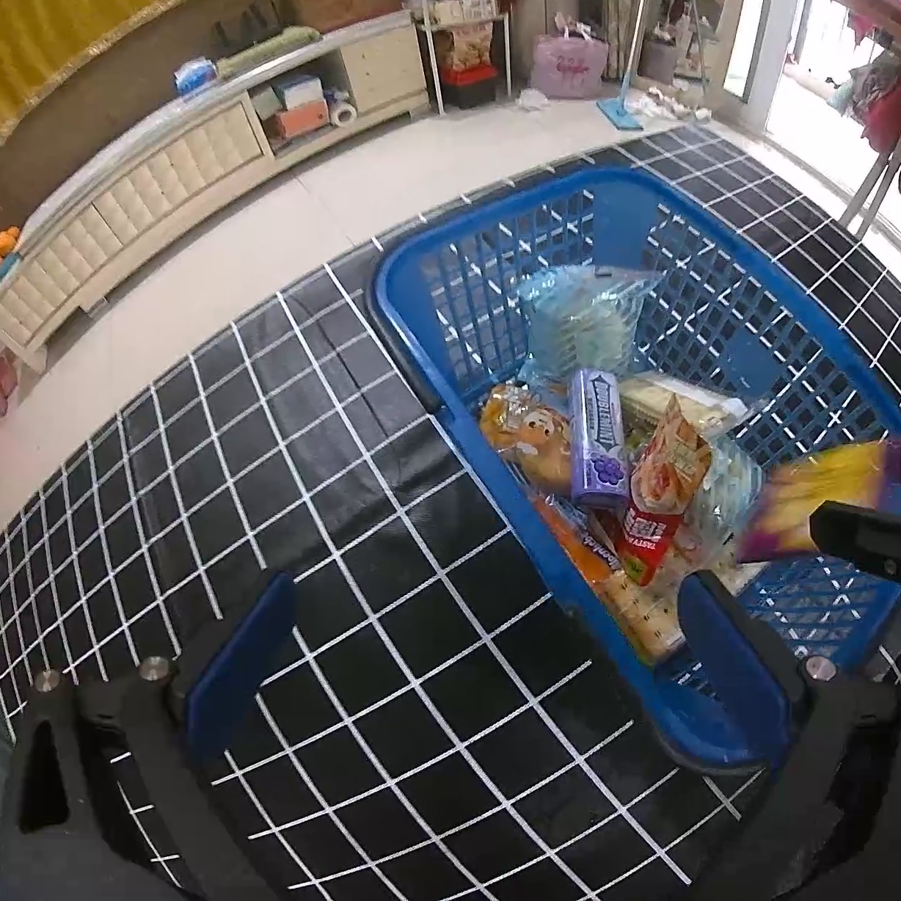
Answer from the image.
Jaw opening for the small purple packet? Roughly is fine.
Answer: I'd say 1 inch.
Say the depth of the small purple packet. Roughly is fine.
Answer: 9 inches.
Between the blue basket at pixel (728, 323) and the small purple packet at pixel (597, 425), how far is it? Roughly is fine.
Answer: It's about 4 inches.
